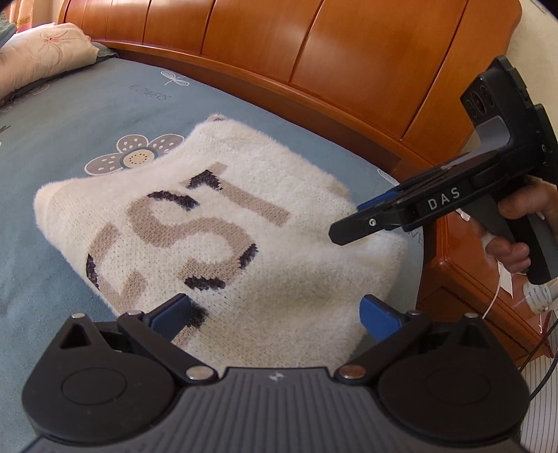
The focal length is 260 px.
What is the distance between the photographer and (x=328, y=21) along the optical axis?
0.37 meters

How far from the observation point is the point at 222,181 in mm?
227

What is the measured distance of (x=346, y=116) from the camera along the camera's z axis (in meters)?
0.45

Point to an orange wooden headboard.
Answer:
(279, 45)

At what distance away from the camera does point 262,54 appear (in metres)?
0.46

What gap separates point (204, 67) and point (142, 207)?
0.49 meters

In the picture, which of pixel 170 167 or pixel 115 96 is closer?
pixel 170 167

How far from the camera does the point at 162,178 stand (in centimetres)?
21.8

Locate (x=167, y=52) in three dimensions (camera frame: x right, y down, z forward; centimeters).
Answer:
(-27.8, -47.1, 50.1)

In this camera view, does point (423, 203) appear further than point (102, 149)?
No

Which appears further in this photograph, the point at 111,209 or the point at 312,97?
the point at 312,97

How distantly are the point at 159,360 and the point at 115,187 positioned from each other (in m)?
0.19

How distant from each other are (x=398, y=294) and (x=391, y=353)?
0.26m

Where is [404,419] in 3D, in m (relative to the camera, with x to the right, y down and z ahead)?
(0.028, 0.039, 0.041)

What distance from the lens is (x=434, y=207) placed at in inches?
5.63

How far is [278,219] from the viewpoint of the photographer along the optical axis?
8.27 inches

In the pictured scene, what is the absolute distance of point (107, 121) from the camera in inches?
14.89

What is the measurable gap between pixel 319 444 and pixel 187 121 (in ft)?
1.62
